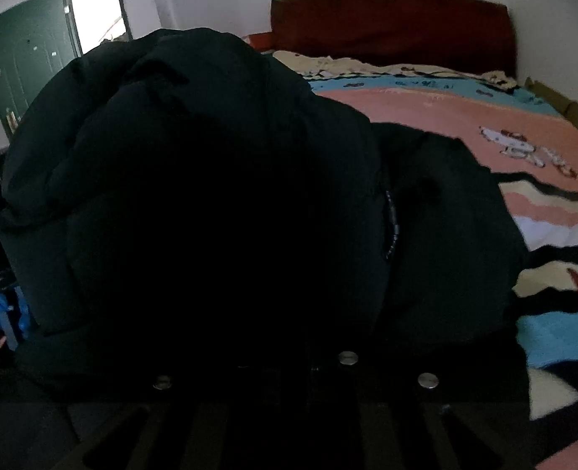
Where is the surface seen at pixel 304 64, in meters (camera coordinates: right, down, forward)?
(0.082, -0.974, 1.248)

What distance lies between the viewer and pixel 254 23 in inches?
53.29

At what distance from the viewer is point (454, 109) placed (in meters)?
0.58

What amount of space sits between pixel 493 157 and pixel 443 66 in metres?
1.13

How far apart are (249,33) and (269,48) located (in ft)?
0.91

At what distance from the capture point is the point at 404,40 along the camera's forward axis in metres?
1.03

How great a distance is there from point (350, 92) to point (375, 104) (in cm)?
18.6

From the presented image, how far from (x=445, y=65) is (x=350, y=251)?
1.57 m

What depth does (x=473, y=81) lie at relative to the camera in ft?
2.63

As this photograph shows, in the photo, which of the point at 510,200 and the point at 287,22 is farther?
the point at 287,22

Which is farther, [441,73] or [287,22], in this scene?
[287,22]

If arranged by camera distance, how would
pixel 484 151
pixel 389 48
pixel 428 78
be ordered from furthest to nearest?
1. pixel 389 48
2. pixel 428 78
3. pixel 484 151

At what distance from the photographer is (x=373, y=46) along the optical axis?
1.13 m

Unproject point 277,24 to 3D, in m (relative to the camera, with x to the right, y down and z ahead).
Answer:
(-0.085, -1.343, 1.254)

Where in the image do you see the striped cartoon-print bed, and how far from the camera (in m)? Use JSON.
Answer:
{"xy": [477, 124], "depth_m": 0.496}

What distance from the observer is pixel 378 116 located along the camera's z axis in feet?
1.87

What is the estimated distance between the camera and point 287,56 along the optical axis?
1301mm

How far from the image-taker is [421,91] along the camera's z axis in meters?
0.73
